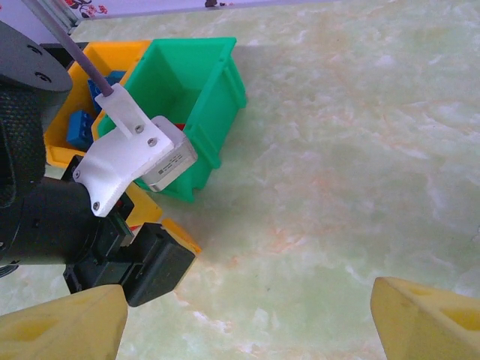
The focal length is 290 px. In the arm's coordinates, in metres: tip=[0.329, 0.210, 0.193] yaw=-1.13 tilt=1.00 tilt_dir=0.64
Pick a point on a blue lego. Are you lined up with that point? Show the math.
Blue lego: pixel (79, 134)
Going straight down, the gripper lands at: (314, 330)
Offset right in the picture ≈ -0.258 m
Offset up in the picture ≈ 0.230 m
Picture right, in the arm's axes = (cos(yaw), sin(yaw)) = (cos(-1.13), sin(-1.13)) = (0.427, -0.904)
Picture up, in the arm's axes = (-sin(yaw), cos(yaw)) = (0.904, 0.427)
Move = offset right · picture right + offset up · picture up = -0.258 · (0.427, -0.904) + 0.230 · (0.904, 0.427) = (0.098, 0.331) m
Target = tip + move = (0.329, 0.210) + (0.098, 0.331) = (0.427, 0.541) m
Length of the move = √(0.098² + 0.331²) = 0.345 m
Lined up (within 0.02 m)? 0.345 ≥ 0.02, so no
